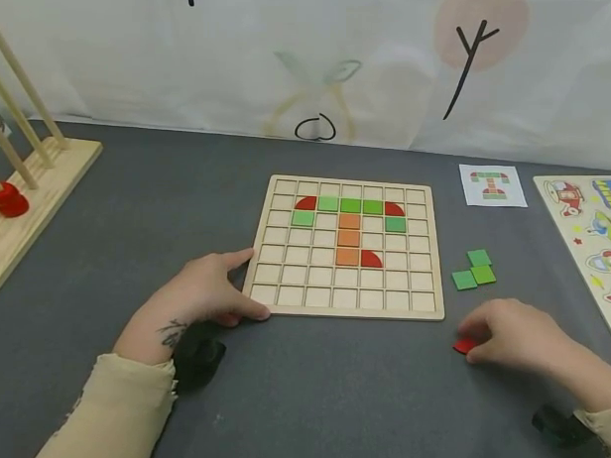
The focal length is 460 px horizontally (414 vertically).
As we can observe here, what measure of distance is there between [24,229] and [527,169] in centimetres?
65.8

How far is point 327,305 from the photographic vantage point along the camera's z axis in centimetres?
52.8

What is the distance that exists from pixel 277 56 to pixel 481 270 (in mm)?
396

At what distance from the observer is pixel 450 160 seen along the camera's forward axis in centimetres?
68.2

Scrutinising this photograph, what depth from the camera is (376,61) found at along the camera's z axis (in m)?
0.582

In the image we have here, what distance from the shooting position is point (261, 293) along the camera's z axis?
0.537 m

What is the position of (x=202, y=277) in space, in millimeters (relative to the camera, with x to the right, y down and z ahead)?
(-94, 49, 470)

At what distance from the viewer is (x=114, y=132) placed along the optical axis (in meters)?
0.731

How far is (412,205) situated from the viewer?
619mm

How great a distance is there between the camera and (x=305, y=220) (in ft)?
1.984

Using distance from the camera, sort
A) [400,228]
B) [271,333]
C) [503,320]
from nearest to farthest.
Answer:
[503,320]
[271,333]
[400,228]

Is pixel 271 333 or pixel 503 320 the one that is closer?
pixel 503 320

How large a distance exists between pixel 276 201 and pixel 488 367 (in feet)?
1.109

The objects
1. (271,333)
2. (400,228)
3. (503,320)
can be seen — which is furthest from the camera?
(400,228)

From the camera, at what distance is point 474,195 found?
2.069ft

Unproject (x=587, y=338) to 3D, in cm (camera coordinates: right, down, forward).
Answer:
(31.3, 13.8, 48.7)

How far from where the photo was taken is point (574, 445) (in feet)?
1.252

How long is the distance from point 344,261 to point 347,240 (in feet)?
0.105

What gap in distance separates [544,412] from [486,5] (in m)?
0.468

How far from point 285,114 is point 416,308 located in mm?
357

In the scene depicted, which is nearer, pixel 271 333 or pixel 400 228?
pixel 271 333

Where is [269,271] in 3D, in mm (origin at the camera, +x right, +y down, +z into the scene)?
(-39, 53, 558)
